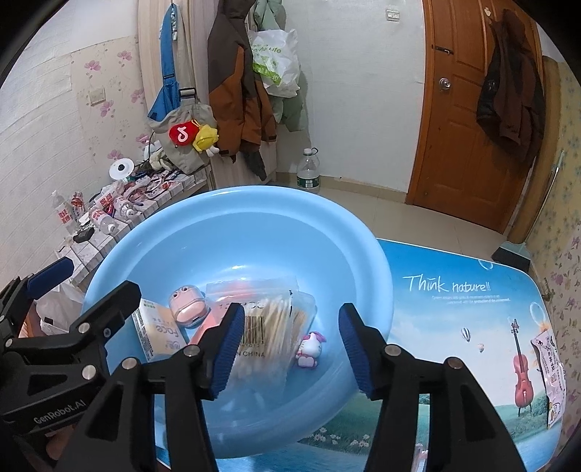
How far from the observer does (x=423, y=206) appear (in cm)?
138.0

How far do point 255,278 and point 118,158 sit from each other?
1.147m

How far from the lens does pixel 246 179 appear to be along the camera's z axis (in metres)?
1.286

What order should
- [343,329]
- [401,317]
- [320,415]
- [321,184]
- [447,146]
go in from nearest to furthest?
[320,415]
[343,329]
[401,317]
[447,146]
[321,184]

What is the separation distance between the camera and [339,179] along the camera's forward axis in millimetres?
1541

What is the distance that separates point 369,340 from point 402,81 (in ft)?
4.818

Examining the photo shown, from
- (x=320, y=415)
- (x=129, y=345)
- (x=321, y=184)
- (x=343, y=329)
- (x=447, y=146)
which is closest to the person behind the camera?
(x=320, y=415)

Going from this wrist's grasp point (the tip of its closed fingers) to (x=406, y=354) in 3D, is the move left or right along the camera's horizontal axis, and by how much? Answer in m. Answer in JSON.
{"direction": "right", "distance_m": 0.044}

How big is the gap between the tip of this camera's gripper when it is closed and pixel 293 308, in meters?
0.048

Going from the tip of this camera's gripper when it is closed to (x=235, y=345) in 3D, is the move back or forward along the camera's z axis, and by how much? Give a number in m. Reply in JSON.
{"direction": "back", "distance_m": 0.032}

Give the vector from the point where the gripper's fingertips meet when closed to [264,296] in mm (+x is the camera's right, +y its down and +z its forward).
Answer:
(-23, 3, 50)

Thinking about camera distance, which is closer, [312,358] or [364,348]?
[364,348]

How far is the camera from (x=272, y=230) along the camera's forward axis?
251 millimetres

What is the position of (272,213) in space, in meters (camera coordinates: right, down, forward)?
(-0.022, -0.040, 0.247)

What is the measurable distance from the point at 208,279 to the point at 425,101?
1.449 metres

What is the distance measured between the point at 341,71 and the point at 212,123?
88.5 cm

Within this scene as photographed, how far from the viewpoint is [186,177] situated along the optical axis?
877mm

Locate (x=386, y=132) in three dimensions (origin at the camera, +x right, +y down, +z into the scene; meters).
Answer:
(0.608, -0.743, 1.187)

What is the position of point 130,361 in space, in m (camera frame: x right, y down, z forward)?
(-0.062, 0.043, 0.060)

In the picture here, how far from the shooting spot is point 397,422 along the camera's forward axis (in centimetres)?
4.3

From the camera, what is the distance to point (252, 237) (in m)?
0.260

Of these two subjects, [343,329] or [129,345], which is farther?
[129,345]

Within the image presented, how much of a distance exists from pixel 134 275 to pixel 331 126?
1468 mm

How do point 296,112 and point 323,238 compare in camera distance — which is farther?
point 296,112

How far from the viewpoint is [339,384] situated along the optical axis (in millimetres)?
89

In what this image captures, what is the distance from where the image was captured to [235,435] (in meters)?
0.072

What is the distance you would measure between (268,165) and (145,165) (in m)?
0.874
